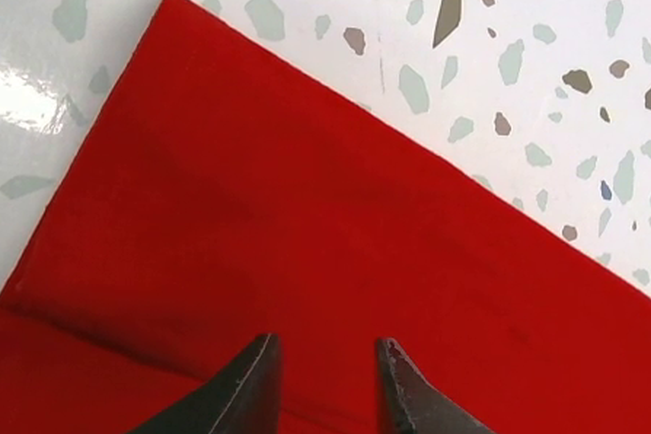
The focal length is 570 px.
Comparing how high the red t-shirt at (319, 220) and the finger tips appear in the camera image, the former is higher.
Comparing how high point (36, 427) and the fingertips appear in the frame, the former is lower.
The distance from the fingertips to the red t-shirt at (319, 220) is 3 inches.
